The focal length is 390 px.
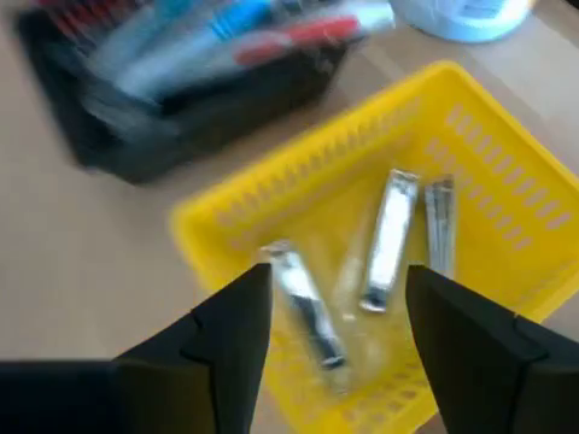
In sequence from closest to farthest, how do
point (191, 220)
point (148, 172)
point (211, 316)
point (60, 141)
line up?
point (211, 316) → point (191, 220) → point (148, 172) → point (60, 141)

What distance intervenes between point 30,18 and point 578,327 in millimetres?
323

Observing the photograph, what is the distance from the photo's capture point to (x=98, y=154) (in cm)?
16.8

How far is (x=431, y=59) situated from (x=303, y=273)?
0.568 feet

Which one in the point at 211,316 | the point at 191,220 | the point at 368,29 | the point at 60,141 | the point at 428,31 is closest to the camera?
the point at 211,316

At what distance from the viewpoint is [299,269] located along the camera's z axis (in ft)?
0.636

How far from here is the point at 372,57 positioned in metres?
0.259

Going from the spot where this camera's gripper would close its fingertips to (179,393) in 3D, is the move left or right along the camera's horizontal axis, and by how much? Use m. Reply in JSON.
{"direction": "left", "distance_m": 0.029}

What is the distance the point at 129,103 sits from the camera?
0.709 ft

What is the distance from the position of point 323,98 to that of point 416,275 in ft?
0.564

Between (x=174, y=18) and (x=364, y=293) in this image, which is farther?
(x=174, y=18)

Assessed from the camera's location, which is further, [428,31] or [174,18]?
[428,31]

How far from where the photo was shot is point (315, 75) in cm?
21.3

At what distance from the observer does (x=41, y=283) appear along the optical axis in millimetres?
201

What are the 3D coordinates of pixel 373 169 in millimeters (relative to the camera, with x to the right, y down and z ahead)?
(47, -27, 216)

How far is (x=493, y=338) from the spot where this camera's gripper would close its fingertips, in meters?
0.048

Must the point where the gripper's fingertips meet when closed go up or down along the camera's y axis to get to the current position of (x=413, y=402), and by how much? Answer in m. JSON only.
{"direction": "down", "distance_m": 0.046}

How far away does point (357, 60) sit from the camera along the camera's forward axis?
25.7cm

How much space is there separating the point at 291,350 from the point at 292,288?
0.094 feet

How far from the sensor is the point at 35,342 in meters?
0.190

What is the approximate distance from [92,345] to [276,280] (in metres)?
0.092

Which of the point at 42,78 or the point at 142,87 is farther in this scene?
the point at 142,87

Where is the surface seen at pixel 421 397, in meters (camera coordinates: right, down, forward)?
(0.045, 0.062, 0.132)

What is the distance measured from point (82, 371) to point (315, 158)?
0.150m

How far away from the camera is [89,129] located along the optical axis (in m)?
0.201

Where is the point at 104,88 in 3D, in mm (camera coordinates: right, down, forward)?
(-99, -69, 214)

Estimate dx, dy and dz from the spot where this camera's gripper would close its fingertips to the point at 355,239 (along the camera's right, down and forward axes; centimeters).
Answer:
(1.9, -0.6, 9.6)
